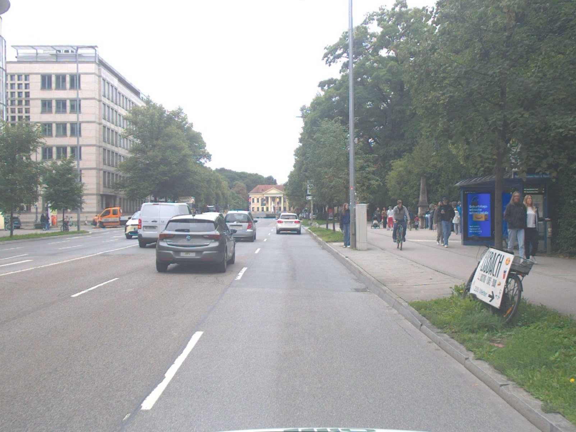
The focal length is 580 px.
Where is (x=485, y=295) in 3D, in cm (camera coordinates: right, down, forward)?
(278, 106, 811)

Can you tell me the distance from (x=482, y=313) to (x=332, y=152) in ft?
72.5

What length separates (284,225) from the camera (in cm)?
4077

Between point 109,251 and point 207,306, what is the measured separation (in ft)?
42.3

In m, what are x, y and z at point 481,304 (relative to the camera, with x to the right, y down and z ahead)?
(2.71, 1.18, 8.12)

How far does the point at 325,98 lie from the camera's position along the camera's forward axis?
66.0m

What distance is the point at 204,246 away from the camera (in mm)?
14016

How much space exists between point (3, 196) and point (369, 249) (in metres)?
24.3

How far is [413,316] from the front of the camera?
8754 mm

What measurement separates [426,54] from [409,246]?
44.4 ft

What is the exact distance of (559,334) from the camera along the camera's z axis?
6.58 m

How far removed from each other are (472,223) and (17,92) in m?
72.7

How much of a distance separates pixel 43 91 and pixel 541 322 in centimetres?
8217

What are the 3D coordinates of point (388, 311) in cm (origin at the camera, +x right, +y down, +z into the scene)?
(162, 148, 939)

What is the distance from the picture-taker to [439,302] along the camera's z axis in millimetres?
8938

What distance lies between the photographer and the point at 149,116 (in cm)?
7977

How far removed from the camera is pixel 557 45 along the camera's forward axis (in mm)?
7882

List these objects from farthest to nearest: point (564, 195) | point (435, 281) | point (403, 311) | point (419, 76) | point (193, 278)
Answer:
point (564, 195) → point (193, 278) → point (435, 281) → point (403, 311) → point (419, 76)

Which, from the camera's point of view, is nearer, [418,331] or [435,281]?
[418,331]

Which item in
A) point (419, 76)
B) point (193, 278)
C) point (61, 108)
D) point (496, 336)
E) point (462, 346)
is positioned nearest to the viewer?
point (462, 346)

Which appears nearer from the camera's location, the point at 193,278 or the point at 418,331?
the point at 418,331

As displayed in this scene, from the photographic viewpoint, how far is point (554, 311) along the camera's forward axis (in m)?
7.76

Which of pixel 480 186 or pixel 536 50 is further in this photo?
pixel 480 186
